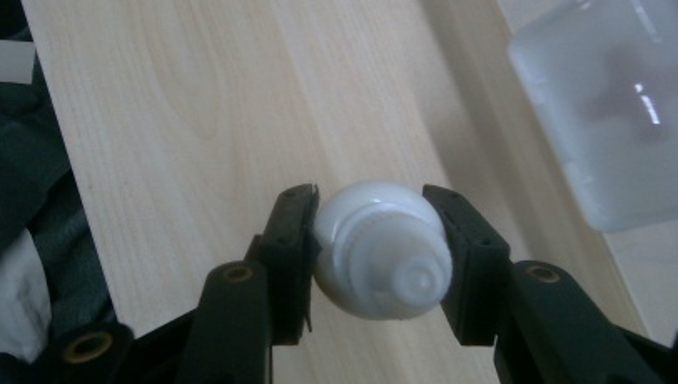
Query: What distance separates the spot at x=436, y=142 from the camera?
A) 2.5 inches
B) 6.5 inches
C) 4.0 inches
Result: B
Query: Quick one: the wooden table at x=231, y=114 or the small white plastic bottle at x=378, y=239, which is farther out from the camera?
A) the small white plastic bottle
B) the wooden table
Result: B
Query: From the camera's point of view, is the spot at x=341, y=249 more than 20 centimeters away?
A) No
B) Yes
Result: A
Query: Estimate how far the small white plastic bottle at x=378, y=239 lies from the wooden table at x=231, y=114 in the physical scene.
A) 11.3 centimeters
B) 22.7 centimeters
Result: A
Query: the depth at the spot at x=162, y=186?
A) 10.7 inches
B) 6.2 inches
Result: B
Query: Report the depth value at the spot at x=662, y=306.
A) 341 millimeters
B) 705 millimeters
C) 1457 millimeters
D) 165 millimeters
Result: D
